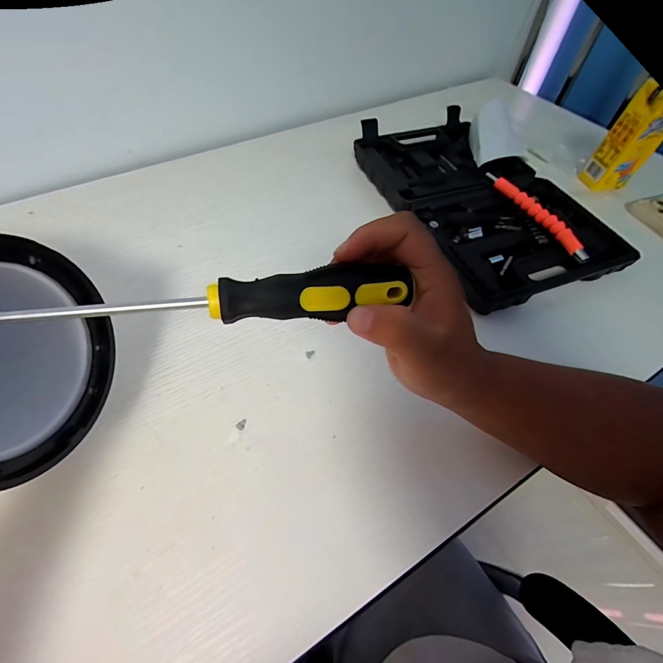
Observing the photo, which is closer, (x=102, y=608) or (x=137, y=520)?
(x=102, y=608)

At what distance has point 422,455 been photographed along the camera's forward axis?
0.295 metres

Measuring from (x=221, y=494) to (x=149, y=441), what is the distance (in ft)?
0.252

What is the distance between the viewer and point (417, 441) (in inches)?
11.73

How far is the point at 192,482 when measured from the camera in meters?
0.274

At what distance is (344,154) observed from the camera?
0.509 metres

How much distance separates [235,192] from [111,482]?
0.386 metres

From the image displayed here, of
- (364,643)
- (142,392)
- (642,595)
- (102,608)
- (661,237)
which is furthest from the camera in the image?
(642,595)

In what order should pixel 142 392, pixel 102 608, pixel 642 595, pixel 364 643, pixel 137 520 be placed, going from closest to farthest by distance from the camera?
pixel 102 608 < pixel 137 520 < pixel 142 392 < pixel 364 643 < pixel 642 595

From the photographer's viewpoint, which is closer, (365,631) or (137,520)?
(137,520)

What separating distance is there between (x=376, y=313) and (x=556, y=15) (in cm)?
99.2

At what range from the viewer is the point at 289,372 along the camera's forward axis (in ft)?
1.079

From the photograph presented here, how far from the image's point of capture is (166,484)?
10.75 inches

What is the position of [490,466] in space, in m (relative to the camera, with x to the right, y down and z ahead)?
(0.129, 0.109, 0.285)

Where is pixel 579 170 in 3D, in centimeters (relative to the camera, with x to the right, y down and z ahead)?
(38.8, -25.1, 55.0)

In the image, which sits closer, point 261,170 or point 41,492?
point 41,492

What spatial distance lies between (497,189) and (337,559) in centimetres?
45.8

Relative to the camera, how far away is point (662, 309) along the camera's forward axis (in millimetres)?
493

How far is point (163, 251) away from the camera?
0.419 meters

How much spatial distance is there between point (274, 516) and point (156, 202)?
44.0 centimetres

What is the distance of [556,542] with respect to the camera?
0.633 m

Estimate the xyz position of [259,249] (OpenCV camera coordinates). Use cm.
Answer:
(-8.5, -9.7, 41.5)

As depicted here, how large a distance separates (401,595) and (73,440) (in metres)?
0.357
